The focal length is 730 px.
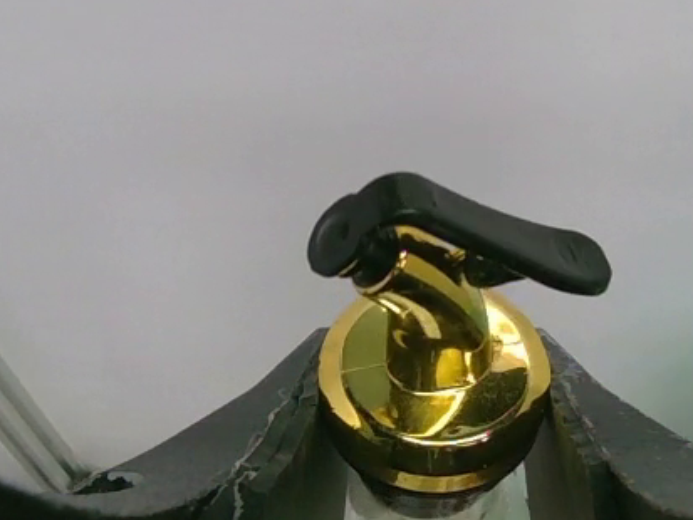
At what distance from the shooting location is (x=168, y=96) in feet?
1.463

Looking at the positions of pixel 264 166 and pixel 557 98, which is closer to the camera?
pixel 557 98

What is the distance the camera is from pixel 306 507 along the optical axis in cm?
9.7

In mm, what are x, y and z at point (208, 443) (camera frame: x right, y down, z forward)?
(-16, 22, 89)

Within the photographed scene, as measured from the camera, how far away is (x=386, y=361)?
114 millimetres

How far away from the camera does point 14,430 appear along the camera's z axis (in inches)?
26.91

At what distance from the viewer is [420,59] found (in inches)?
15.74

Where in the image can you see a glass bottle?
(437,383)

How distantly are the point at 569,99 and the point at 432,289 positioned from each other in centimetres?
32.7

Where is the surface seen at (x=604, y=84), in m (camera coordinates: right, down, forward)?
(0.143, -0.097, 0.386)

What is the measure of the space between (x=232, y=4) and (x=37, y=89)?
0.463 feet

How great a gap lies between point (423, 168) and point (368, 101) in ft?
0.179

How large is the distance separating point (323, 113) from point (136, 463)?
0.366 m

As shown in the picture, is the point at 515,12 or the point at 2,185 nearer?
the point at 515,12

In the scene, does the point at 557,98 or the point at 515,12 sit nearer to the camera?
the point at 515,12

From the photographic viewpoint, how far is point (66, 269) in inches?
22.28

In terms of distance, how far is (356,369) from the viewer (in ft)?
0.376

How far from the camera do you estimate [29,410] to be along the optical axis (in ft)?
2.285
